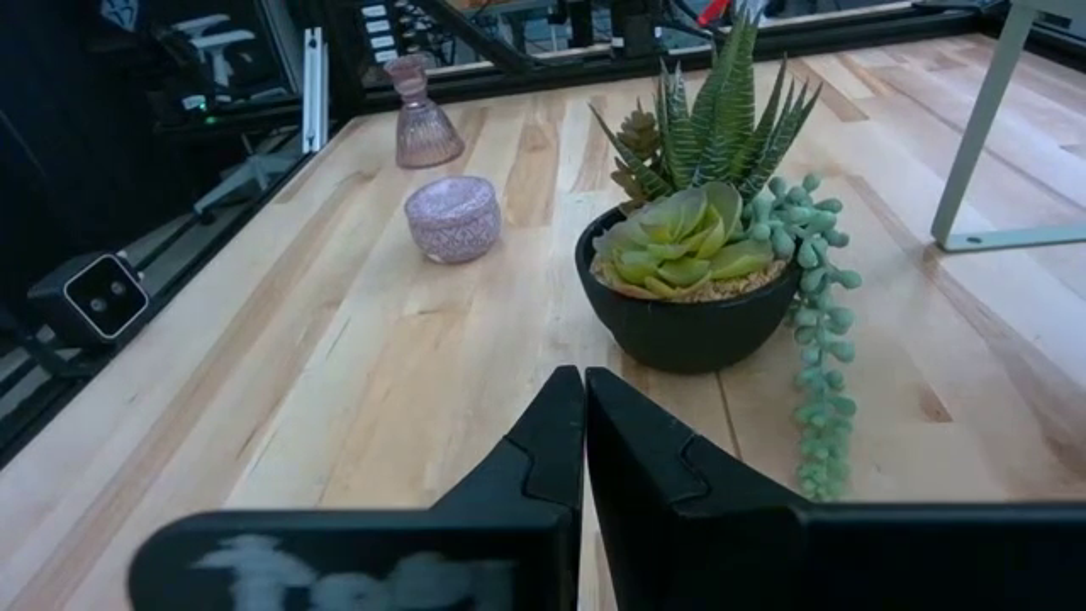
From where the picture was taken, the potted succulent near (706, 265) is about 216 mm away.
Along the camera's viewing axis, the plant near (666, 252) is 221 mm out.
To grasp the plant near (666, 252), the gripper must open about 58 mm.
